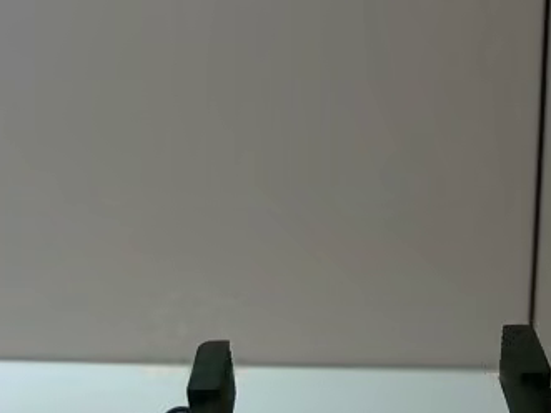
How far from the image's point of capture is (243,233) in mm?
530

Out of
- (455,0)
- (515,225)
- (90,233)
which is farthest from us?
(90,233)

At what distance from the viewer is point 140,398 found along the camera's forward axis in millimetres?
561

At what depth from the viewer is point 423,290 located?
0.524 meters

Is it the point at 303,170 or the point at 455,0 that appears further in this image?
the point at 303,170

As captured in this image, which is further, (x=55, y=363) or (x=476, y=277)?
(x=55, y=363)

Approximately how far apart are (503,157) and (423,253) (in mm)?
100

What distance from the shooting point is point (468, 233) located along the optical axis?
0.494 m

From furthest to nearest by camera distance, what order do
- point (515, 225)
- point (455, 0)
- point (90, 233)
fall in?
point (90, 233) > point (515, 225) > point (455, 0)

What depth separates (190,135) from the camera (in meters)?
0.500

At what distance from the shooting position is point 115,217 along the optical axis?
54.6cm

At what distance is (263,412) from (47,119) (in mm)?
281

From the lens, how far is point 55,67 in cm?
49.7

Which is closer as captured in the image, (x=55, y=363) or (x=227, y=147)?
(x=227, y=147)

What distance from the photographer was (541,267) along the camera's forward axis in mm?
498

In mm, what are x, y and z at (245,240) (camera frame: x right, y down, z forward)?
(-22, 26, 533)

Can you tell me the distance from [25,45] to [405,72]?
0.277 m

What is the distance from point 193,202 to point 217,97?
3.54 inches

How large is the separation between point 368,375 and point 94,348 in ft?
0.811

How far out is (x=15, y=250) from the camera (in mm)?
581

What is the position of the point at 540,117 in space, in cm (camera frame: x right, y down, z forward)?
(18.8, -6.3, 44.5)

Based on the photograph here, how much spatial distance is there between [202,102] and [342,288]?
0.613 ft

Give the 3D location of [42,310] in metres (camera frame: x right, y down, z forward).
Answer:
(-0.201, 0.089, 0.604)
